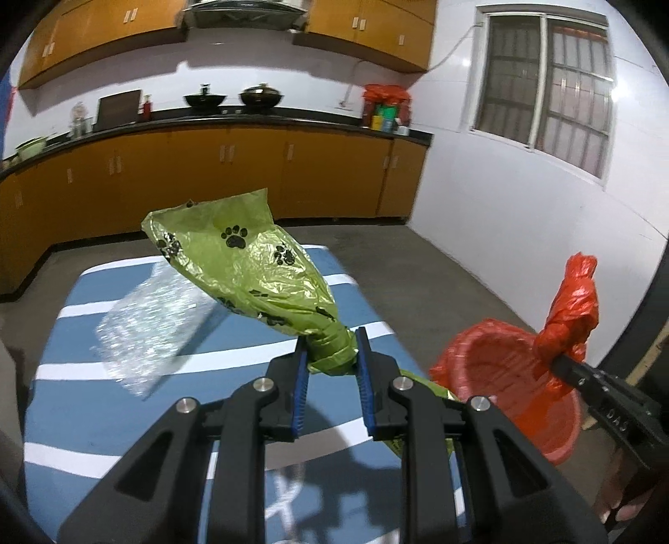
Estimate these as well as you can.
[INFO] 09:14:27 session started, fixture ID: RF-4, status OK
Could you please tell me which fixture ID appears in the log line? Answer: The fixture ID is RF-4.
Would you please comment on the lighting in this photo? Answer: The scene is brightly and clearly lit.
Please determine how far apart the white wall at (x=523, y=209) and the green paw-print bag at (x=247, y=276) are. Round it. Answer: 167cm
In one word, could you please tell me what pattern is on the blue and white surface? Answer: Stripes
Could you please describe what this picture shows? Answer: A gripper holds a green plastic bag with paw prints above a blue and white striped surface, with bubble wrap, a red basket and a second gripper holding red plastic nearby, in a room with wooden kitchen cabinets.
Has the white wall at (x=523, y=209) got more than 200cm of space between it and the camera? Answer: nope
